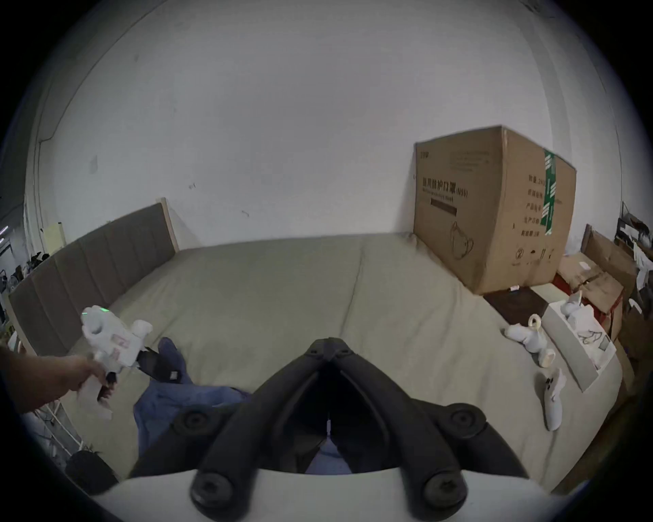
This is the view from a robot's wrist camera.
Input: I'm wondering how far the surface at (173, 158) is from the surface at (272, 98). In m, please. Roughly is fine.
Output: ~0.70 metres
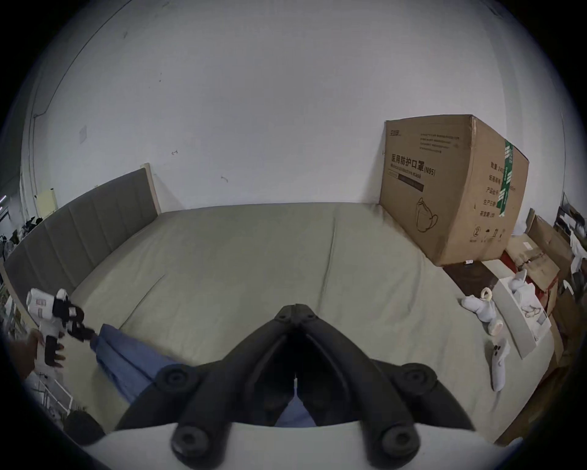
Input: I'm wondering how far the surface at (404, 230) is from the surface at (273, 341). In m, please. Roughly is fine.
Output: ~0.78 metres
